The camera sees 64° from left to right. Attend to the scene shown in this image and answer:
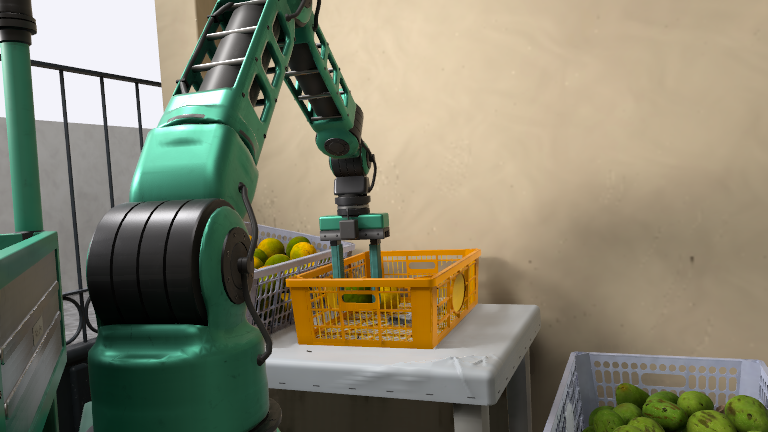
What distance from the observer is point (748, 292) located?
1.274 metres

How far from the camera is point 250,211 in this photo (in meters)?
0.596

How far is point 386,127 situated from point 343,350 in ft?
2.117

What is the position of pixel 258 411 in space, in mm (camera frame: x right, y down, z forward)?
(-115, 179, 568)

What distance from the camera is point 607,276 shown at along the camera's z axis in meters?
1.376

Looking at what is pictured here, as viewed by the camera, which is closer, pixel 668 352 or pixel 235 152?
pixel 235 152

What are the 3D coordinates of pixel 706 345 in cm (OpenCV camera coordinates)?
(68.3, 27.4, 131.1)

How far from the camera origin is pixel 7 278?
17.66 inches

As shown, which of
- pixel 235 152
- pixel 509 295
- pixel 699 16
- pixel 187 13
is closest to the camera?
pixel 235 152

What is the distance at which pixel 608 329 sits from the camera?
1383 mm

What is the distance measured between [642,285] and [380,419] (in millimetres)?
736

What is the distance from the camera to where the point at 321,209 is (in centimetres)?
163.3

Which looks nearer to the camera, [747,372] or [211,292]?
[211,292]

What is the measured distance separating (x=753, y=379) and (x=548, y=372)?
429mm

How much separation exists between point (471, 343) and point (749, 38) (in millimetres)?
832

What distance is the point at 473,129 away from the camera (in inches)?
57.66

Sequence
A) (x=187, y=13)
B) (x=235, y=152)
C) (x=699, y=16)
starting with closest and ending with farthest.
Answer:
(x=235, y=152) → (x=699, y=16) → (x=187, y=13)

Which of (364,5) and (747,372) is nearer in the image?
(747,372)

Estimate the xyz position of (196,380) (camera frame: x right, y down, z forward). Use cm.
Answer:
(-15.7, 13.8, 51.9)

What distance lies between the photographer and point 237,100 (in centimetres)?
64.8

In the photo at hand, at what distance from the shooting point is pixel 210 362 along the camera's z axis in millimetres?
524

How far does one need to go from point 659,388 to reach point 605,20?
0.773 meters

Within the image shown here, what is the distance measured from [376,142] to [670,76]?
0.681 metres
